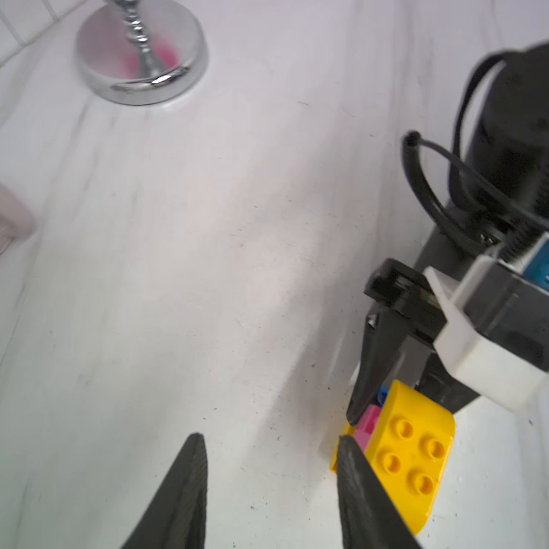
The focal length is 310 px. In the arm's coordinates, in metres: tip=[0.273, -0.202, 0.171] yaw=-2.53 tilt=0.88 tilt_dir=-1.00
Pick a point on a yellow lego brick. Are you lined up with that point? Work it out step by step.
Yellow lego brick: pixel (412, 439)
Where the gripper would land if it went straight down: (267, 430)
Error right in the image ≈ 0.070 m
Error up in the image ≈ -0.001 m
Image right, in the arm's axes = (cos(yaw), sin(yaw)) = (cos(-2.53), sin(-2.53)) = (-0.819, -0.574)
Image up, in the arm's axes = (-sin(yaw), cos(yaw)) = (0.574, -0.819)
Move = error right × image right + error up × image up = 0.070 × (-0.819, -0.574) + (-0.001) × (0.574, -0.819) = (-0.058, -0.039) m
Target = tip + move = (0.273, -0.202) + (-0.058, -0.039) = (0.215, -0.241) m
Distance to move = √((-0.058)² + (-0.039)²) = 0.070 m
Lined up (within 0.02 m)? 0.070 ≥ 0.02, so no
